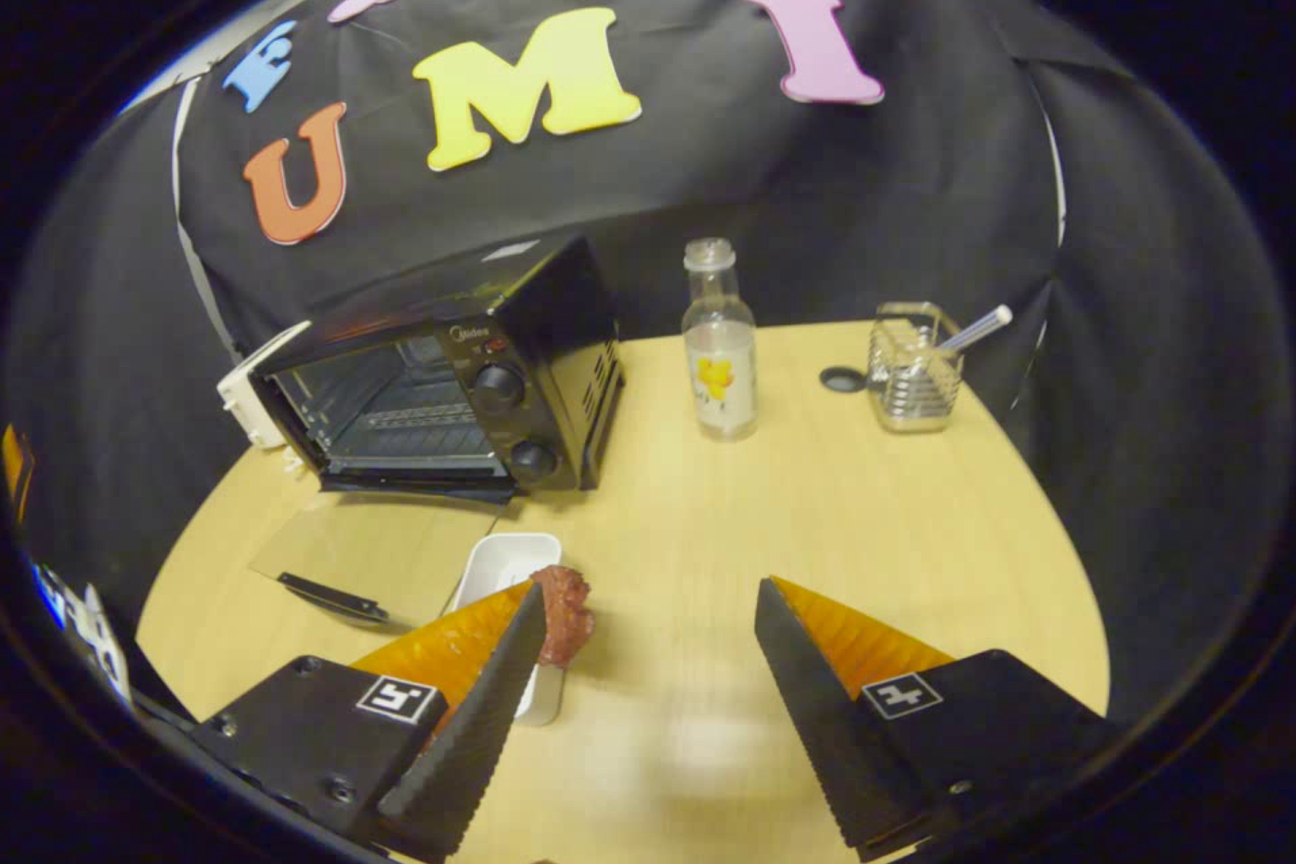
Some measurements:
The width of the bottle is 5.8 centimetres.
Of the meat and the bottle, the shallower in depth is the meat.
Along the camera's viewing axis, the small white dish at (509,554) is 28.5 centimetres out.
